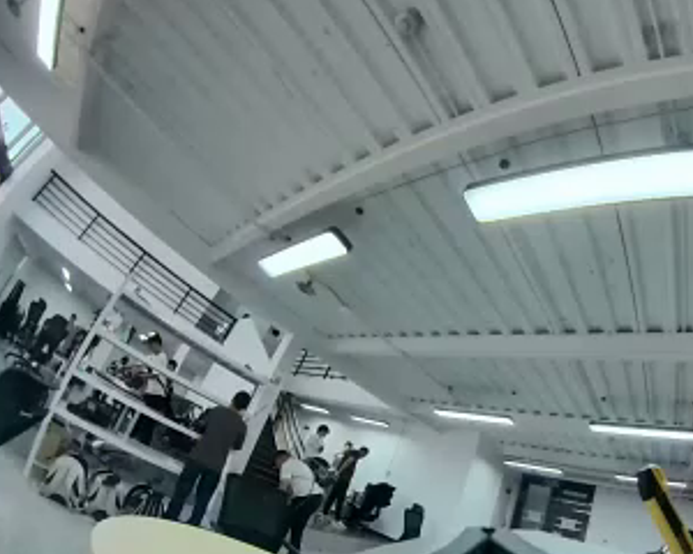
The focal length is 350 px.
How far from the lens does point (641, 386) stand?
2409mm

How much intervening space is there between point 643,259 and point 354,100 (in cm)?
189.6

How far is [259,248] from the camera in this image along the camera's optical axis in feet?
12.55

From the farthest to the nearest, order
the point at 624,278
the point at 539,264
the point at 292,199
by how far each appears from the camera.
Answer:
1. the point at 292,199
2. the point at 539,264
3. the point at 624,278

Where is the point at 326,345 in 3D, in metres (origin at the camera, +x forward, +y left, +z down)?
(5.029, 0.296, 0.943)

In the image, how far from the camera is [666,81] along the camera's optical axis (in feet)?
2.84

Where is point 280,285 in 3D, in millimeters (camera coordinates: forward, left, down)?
(4411, 782, 88)

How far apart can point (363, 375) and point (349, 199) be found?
346.6cm

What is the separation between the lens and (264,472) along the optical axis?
6892mm

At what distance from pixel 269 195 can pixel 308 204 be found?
2.102ft

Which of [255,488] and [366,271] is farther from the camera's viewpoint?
[366,271]

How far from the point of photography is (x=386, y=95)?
1.81 meters

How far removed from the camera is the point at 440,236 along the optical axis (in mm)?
2441

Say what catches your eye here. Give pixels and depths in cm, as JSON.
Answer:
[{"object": "knife", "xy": [664, 513], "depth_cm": 16.0}]

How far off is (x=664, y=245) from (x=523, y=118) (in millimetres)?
1113

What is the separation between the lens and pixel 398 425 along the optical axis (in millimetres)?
6218

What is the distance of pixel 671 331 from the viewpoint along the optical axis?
5.811ft

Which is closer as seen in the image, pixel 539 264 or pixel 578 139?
pixel 578 139
